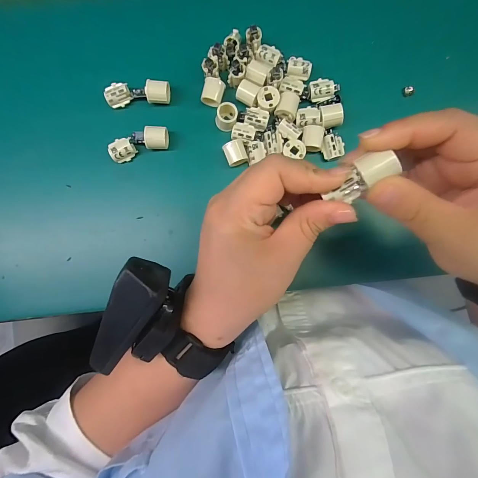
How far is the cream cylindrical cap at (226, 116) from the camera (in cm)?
27.0
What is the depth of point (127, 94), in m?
0.262
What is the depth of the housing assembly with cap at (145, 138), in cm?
27.1
